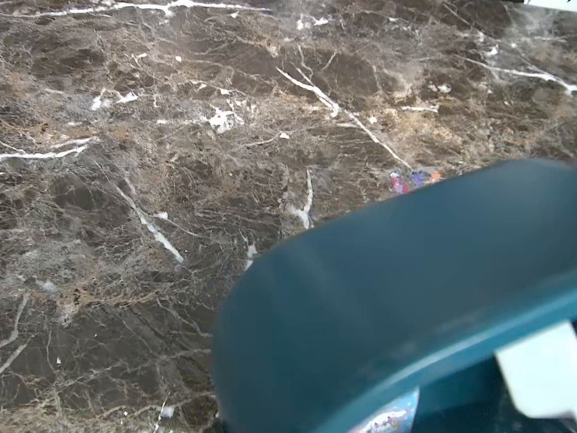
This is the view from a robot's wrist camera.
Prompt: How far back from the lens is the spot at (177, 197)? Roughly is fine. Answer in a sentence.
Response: The range from the camera to the spot at (177, 197) is 291 mm.

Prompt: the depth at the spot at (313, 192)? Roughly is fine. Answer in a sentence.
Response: In camera coordinates, the spot at (313, 192) has a depth of 332 mm.

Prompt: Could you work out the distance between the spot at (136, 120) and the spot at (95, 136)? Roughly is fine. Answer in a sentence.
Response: The direct distance between the spot at (136, 120) and the spot at (95, 136) works out to 39 mm.

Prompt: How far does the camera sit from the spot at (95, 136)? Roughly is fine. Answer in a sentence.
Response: The distance between the lens and the spot at (95, 136) is 295 mm.

